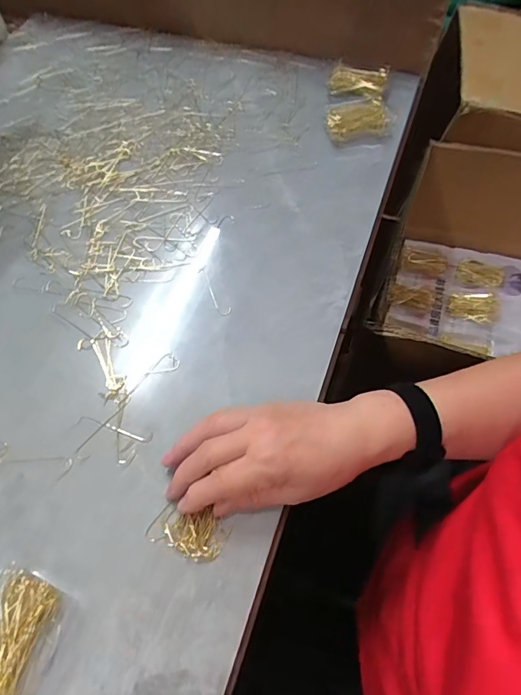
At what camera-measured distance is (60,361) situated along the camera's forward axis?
0.402 meters

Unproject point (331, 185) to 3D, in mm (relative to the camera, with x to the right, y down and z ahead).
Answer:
(77, -175, 490)

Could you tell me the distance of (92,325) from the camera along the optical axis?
41.7 cm

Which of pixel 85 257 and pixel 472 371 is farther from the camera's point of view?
pixel 85 257

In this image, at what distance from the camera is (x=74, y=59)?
2.080 ft

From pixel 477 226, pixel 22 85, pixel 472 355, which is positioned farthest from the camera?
pixel 477 226

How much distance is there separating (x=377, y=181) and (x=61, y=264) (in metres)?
0.352

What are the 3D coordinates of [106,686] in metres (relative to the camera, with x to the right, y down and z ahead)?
(-0.098, 0.215, 0.288)

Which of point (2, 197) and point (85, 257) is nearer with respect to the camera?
point (85, 257)

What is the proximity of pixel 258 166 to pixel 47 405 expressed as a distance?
0.341 metres

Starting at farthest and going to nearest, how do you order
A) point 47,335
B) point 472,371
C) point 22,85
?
1. point 22,85
2. point 47,335
3. point 472,371

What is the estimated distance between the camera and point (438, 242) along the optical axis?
78.2cm

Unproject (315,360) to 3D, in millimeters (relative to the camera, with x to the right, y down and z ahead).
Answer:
(49, 11, 402)

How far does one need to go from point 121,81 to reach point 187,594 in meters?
0.637

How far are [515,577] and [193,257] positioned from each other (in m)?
0.362

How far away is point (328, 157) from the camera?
1.705 feet

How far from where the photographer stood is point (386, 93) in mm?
556

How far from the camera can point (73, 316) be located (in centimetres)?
42.4

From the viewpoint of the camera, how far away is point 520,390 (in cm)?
35.1

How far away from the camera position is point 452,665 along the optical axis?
26.0 cm

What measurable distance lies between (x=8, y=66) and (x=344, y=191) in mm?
529

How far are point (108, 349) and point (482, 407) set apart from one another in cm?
31.4

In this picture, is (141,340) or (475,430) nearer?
(475,430)
